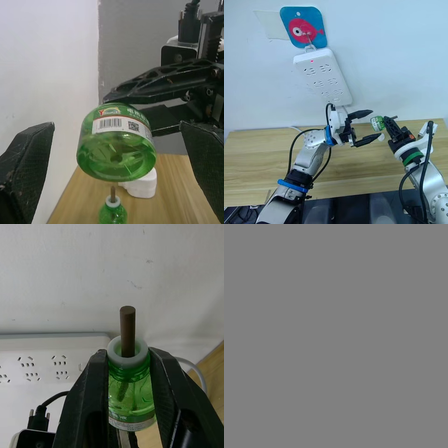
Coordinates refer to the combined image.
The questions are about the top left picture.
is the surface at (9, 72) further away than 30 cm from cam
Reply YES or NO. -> NO
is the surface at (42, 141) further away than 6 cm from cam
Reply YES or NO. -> YES
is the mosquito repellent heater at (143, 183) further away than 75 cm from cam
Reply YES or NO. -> NO
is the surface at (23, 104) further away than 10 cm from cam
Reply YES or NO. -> YES
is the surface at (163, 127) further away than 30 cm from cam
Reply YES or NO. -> NO
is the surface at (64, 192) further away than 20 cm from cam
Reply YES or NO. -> YES
